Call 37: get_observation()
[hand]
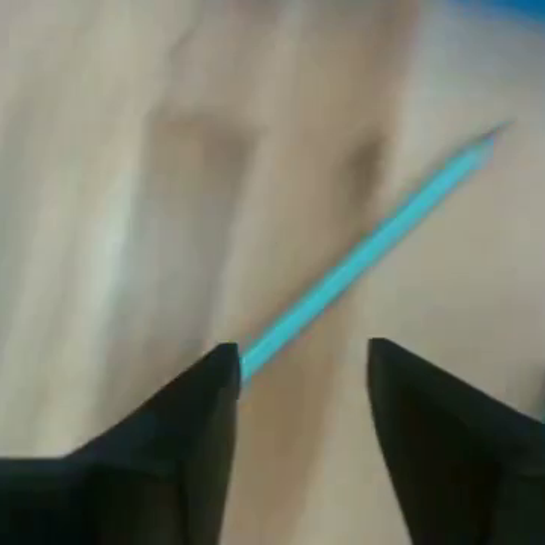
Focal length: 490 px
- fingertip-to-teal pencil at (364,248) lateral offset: 25 millimeters to the right
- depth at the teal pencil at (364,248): 159 millimeters
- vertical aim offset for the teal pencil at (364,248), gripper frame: 10 millimeters up
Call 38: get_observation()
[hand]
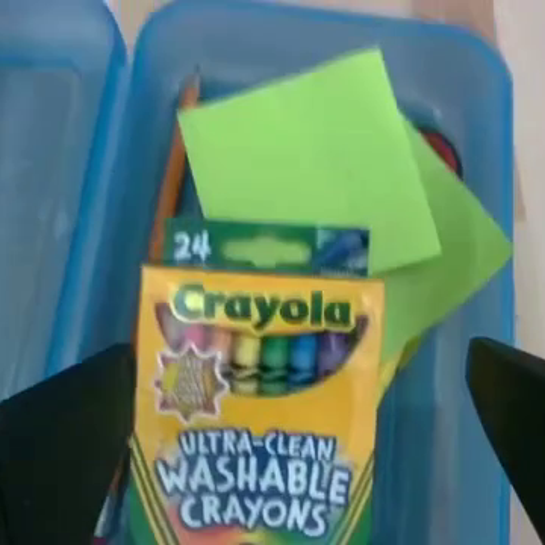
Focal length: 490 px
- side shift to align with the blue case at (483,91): 73 millimeters to the right
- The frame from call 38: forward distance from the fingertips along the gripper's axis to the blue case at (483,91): 94 millimeters
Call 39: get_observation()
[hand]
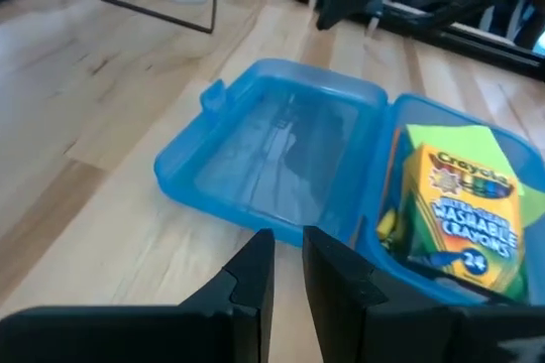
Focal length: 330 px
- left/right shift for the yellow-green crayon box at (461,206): 119 millimeters to the right
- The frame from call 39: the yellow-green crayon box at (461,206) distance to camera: 206 millimeters
